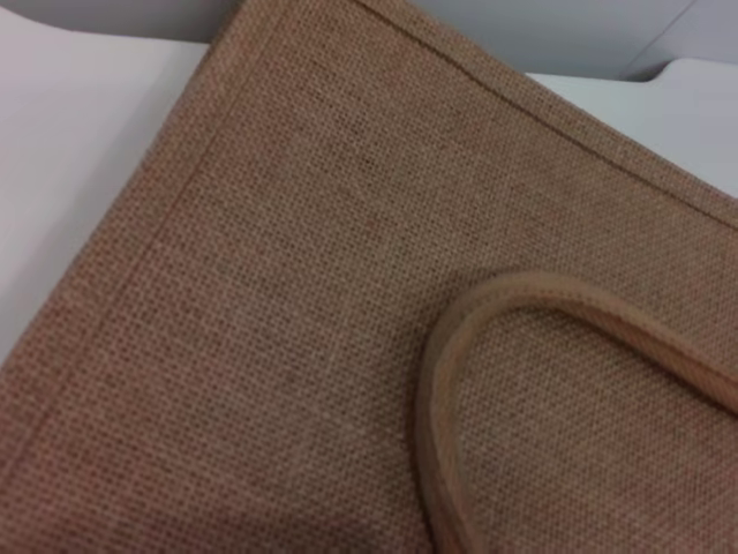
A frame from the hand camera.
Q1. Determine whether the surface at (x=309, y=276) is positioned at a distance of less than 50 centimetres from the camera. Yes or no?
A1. Yes

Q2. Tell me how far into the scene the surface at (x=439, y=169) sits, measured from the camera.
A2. The surface at (x=439, y=169) is at a depth of 27.2 centimetres.

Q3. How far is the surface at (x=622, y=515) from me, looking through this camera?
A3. The distance between the lens and the surface at (x=622, y=515) is 25.0 centimetres.

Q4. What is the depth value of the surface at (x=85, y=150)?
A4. From where the picture was taken, the surface at (x=85, y=150) is about 23.4 centimetres away.

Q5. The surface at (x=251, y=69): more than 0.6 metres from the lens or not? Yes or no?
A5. No

